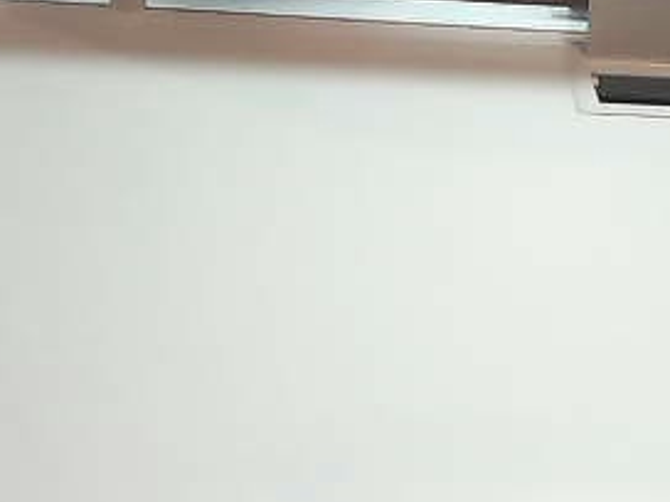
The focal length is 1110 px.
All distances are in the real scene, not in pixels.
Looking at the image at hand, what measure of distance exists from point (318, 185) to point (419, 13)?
1.007 ft

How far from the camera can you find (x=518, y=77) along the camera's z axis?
28.05 inches

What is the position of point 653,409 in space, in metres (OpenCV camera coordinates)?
(0.115, 0.059, 0.400)

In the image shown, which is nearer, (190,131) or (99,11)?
(190,131)

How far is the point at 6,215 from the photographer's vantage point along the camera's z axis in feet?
1.79

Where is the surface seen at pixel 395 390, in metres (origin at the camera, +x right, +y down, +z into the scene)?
(0.022, 0.051, 0.416)

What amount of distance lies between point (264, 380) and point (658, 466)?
14.6 cm

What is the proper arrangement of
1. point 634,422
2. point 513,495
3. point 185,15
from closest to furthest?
point 513,495
point 634,422
point 185,15

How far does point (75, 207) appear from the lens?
1.805 ft

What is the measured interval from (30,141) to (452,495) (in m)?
0.35

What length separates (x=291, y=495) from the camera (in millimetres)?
369

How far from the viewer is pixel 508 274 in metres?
0.49

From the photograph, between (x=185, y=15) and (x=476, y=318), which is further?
(x=185, y=15)

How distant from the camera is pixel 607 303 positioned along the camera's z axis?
46.4cm

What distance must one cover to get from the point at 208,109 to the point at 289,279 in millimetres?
204

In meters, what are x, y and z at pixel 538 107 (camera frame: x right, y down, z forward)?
(0.122, -0.087, 0.667)

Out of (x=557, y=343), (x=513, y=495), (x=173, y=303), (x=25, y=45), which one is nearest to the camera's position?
(x=513, y=495)

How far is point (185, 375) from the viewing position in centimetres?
42.9

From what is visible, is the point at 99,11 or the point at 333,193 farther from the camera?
the point at 99,11

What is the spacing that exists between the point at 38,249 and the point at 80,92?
7.66 inches

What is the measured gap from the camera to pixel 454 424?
397mm

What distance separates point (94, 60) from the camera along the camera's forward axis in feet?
2.42

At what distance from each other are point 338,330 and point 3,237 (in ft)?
0.55
